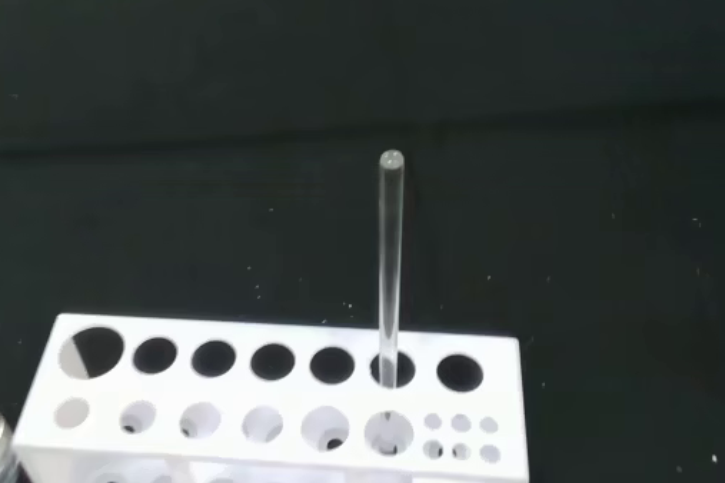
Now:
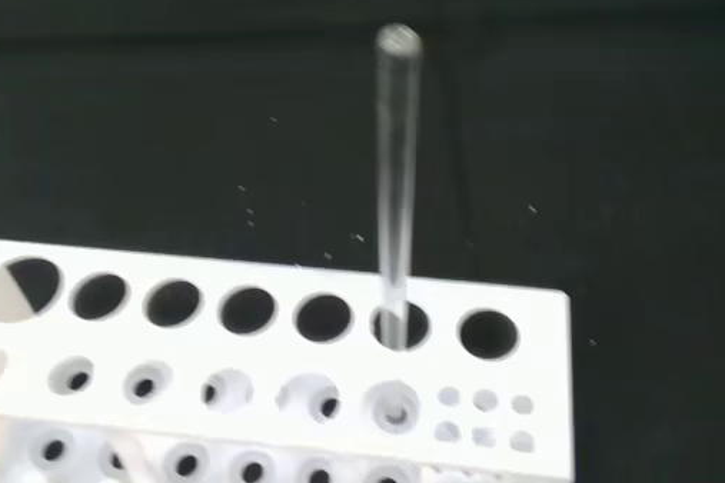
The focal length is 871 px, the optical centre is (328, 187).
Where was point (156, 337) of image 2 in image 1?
[203, 385]
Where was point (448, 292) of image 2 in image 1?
[427, 341]
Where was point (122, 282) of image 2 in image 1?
[171, 343]
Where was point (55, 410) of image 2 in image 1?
[127, 445]
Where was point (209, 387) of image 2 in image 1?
[245, 423]
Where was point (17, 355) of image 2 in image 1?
[95, 403]
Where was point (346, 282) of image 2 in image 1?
[349, 336]
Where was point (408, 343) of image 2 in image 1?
[398, 382]
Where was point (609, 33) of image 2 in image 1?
[550, 129]
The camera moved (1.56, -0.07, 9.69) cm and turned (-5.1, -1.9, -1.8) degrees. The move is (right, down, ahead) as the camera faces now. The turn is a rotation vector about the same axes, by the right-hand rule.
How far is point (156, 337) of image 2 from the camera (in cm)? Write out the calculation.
Match in image 1: (203, 385)
Lens distortion: small
Without the rotation = (203, 385) rotated by (5.1, 1.9, 1.8) degrees = (229, 301)
Disparity in x = 229 - 156 = 73 px
Pixels from centre = 229 - 328 = -99 px
Depth = (focal length * move right - pixels from centre * move ahead) / disparity = (871 * 1.56 - (-99) * 9.69) / 73 = (1358.76 - (-959.31)) / 73 = 2318.07 / 73 = 31.8 cm
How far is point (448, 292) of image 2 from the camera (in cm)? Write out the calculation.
Match in image 1: (427, 341)
Lens distortion: small
Without the rotation = (427, 341) rotated by (5.1, 1.9, 1.8) degrees = (451, 266)
Disparity in y = 266 - 292 = -26 px
Pixels from centre = 266 - 187 = 79 px
Depth = (focal length * move down - pixels from centre * move ahead) / disparity = (871 * (-0.07) - 79 * 9.69) / (-26) = (-60.97 - 765.51) / (-26) = -826.48 / (-26) = 31.8 cm
